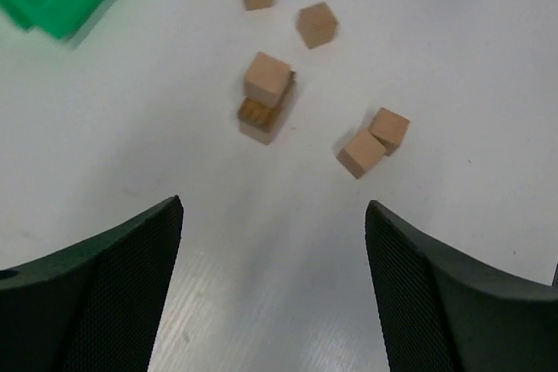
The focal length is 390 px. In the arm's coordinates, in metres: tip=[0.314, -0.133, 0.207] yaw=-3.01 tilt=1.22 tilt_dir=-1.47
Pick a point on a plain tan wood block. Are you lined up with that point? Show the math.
Plain tan wood block: at (267, 75)
Spot straight below the gripper: (265, 257)
Error right in the picture ≈ -0.003 m
Error up in the picture ≈ 0.136 m
Picture right, in the arm's axes = (cos(yaw), sin(yaw)) = (cos(-3.01), sin(-3.01)) = (-0.991, -0.131)
Picture up, in the arm's axes = (-sin(yaw), cos(yaw)) = (0.131, -0.991)
Move = error right · picture right + error up · picture up = -0.003 · (-0.991, -0.131) + 0.136 · (0.131, -0.991) = (0.021, -0.134) m
Goal = tip + move = (0.314, -0.133) + (0.021, -0.134) = (0.335, -0.267) m
Length of the move = √(0.021² + (-0.134)²) = 0.136 m
Lined up (within 0.02 m)? 0.136 ≥ 0.02, so no
